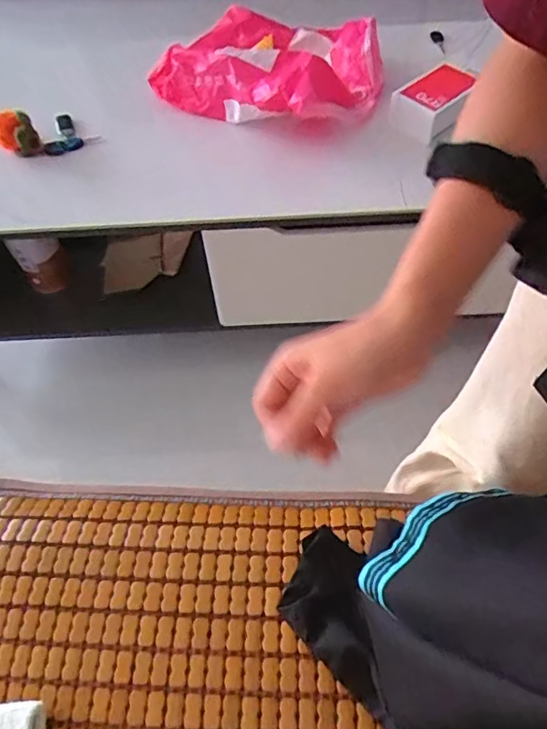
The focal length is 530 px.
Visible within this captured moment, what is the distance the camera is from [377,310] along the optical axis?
31.8cm

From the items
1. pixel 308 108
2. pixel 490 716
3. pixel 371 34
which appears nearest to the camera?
pixel 490 716

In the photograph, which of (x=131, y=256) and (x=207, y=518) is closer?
(x=207, y=518)

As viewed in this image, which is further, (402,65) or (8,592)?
(402,65)

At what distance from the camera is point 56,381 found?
1453 mm

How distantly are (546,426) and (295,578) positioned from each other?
0.972 feet

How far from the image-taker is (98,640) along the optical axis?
538 mm

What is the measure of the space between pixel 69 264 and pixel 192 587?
32.67 inches

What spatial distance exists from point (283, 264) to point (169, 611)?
23.01 inches

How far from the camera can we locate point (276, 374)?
337 mm

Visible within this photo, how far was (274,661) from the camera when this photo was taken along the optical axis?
520mm

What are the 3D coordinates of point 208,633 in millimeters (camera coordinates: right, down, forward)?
(-67, 274, 536)

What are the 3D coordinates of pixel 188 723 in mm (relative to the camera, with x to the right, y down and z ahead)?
(-80, 339, 495)

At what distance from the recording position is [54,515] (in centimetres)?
63.2

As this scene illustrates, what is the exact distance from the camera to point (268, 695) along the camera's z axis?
50.5 centimetres

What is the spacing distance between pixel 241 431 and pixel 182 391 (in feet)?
1.060

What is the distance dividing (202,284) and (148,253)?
0.166 metres

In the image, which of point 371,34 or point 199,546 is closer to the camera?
point 199,546

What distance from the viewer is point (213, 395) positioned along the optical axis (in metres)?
1.741

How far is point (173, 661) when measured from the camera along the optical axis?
1.716 feet

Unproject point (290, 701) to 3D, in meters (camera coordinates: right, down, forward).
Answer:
(0.016, 0.322, 0.502)

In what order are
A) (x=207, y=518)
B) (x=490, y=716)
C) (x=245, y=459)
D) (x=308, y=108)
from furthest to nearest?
(x=245, y=459)
(x=308, y=108)
(x=207, y=518)
(x=490, y=716)

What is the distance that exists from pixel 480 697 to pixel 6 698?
0.468 meters
